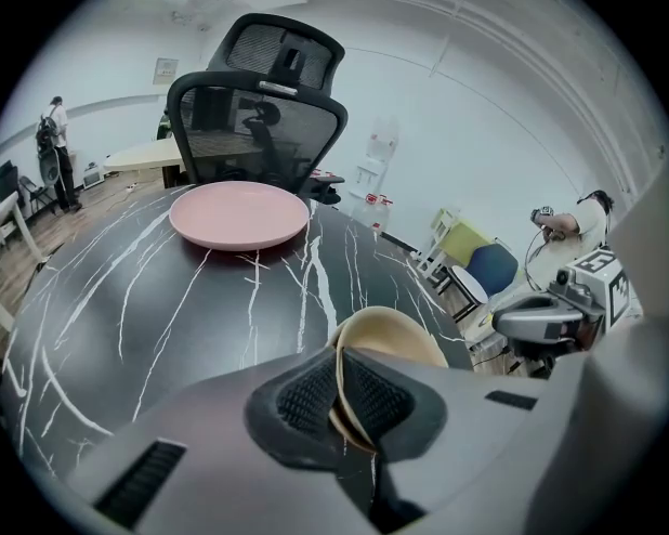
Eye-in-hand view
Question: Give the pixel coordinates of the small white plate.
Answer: not in the image

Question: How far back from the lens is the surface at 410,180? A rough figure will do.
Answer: around 1.64 m

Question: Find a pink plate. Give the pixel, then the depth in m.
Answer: 239,214, 0.28 m

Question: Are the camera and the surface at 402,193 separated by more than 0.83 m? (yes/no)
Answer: yes

